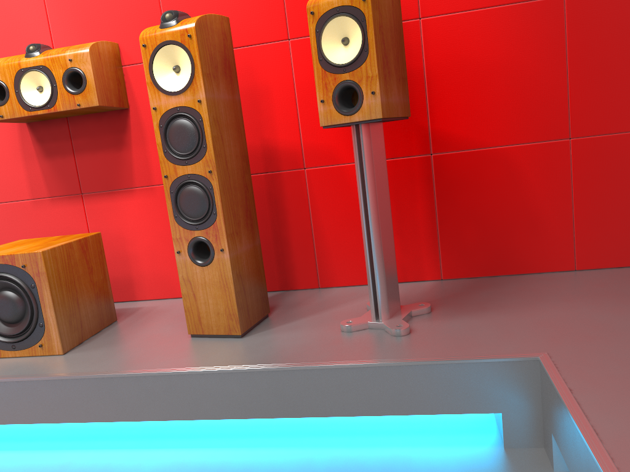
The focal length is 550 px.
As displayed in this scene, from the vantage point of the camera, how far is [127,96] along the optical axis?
2258 mm

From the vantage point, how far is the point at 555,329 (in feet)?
5.05

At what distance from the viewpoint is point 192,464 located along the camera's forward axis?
1.54 m

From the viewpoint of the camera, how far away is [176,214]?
5.81 feet

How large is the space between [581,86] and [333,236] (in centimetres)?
107

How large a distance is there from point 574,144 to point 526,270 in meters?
0.50

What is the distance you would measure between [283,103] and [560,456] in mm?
1529

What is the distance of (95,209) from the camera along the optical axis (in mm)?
2387

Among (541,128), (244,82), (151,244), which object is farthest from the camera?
(151,244)

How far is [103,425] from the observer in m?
1.84

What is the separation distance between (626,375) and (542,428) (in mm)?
280

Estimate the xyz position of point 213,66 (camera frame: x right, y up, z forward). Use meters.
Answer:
(-0.32, 0.53, 1.70)

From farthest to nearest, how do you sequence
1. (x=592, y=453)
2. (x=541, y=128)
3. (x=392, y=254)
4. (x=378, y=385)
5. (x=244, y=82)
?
(x=244, y=82) > (x=541, y=128) > (x=392, y=254) > (x=378, y=385) > (x=592, y=453)

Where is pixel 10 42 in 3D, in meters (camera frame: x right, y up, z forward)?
(-1.29, 0.82, 2.31)

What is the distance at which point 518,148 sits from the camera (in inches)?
80.1

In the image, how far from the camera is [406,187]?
2.13 meters

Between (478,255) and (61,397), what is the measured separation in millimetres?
1544

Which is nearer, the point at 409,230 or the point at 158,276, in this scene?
the point at 409,230

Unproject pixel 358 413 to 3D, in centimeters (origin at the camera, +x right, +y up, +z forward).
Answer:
(12, -48, 149)

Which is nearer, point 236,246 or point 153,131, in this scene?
point 236,246

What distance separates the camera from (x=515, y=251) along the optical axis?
2107 mm

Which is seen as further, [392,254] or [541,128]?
[541,128]

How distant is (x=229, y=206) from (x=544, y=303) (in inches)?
41.8
